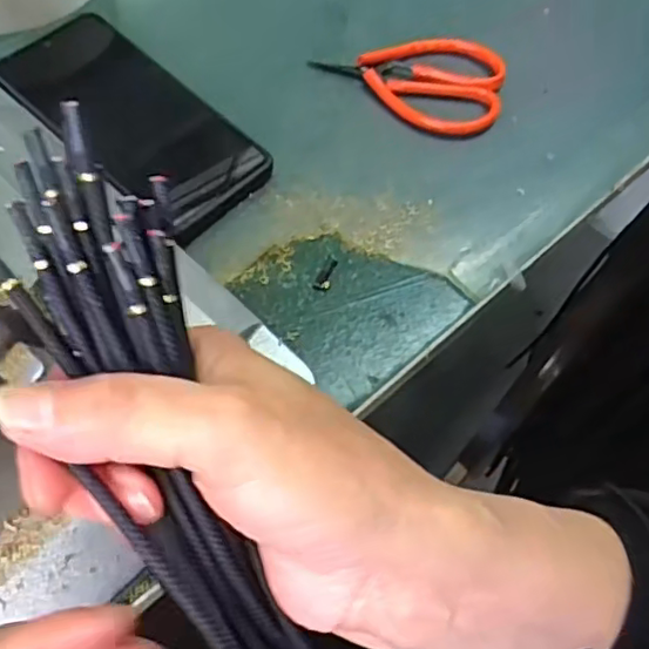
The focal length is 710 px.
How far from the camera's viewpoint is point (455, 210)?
402mm

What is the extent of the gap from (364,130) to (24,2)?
0.229 m

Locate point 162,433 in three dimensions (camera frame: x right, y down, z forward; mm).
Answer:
(-37, 25, 158)

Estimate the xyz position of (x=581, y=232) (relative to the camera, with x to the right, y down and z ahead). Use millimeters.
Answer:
(396, -140, 1143)

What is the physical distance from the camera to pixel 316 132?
16.72 inches

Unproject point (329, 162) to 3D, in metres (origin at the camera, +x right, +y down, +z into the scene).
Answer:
(0.002, -0.092, 0.414)

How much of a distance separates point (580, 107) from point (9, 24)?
35.5 cm

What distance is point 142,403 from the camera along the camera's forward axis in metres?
0.159

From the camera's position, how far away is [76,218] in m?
0.167

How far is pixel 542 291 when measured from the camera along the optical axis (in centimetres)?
125.9

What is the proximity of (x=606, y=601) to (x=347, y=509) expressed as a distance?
0.305 feet

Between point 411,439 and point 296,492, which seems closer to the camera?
point 296,492

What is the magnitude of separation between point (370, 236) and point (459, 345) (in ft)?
3.323

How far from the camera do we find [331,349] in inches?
14.06

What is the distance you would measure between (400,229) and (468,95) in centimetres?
10.6

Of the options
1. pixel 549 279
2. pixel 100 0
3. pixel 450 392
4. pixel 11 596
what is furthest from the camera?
pixel 450 392

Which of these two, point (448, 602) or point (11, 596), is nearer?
point (448, 602)

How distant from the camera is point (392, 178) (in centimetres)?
41.1

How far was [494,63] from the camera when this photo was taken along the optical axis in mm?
444

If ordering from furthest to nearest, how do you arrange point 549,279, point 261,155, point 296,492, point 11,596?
1. point 549,279
2. point 261,155
3. point 11,596
4. point 296,492

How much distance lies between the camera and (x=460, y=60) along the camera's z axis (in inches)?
17.76

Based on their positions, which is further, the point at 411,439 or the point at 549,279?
the point at 411,439

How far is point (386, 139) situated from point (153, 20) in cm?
17.2
